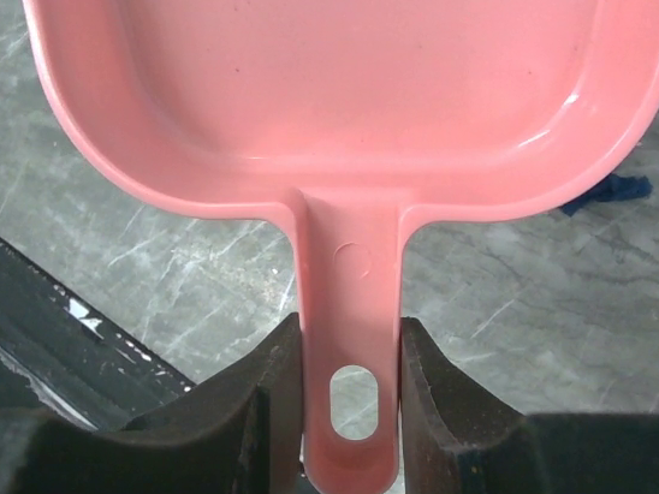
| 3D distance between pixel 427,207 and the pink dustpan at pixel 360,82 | 3.8 centimetres |
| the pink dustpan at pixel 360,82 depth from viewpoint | 13.2 centimetres |
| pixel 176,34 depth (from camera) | 13.3 centimetres |
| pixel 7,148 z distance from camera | 40.0 centimetres |
